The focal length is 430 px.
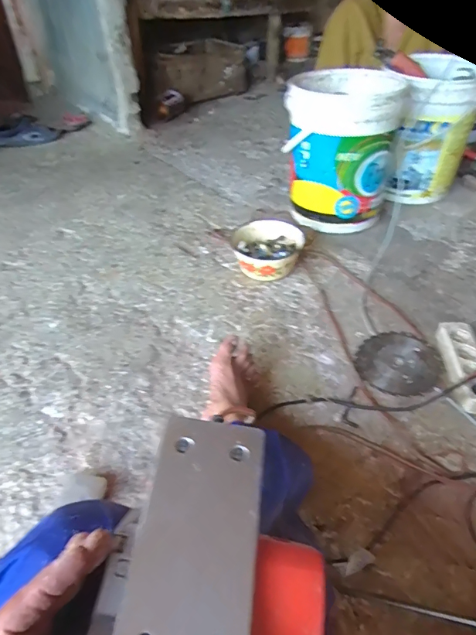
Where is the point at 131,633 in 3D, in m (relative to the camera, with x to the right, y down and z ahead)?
(-0.059, 0.175, 0.241)

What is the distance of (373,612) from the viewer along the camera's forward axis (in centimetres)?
57.5

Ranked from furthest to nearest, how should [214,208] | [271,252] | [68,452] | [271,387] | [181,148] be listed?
[181,148]
[214,208]
[271,252]
[271,387]
[68,452]

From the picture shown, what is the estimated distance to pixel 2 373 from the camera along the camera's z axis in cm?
89.6

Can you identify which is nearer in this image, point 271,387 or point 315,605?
point 315,605

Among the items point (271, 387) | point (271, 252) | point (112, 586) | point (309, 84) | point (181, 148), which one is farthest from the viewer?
point (181, 148)

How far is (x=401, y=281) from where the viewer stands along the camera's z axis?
1070mm

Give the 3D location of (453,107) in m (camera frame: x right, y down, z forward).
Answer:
(0.583, -0.570, 1.168)

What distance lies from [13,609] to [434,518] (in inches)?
24.71

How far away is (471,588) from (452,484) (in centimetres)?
15.2

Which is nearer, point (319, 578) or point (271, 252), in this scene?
point (319, 578)

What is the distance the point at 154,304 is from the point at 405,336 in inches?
22.92

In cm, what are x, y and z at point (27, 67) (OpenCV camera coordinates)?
(-110.4, -130.9, 226.6)

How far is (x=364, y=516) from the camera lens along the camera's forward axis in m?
0.671

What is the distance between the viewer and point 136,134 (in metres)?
1.922

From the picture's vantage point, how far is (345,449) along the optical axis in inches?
29.47

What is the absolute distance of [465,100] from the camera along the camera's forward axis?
1.164 meters

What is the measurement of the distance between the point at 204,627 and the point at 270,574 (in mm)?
51

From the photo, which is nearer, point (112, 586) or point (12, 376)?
point (112, 586)

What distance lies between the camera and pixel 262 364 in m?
0.908

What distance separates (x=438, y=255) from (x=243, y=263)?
1.751ft

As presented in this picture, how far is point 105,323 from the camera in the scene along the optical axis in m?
1.013

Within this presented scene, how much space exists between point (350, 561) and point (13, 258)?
1.089 metres
